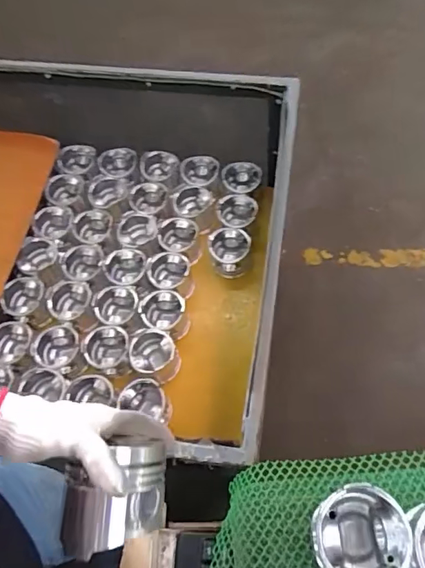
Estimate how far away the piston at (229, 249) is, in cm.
108.4
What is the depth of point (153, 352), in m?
0.947
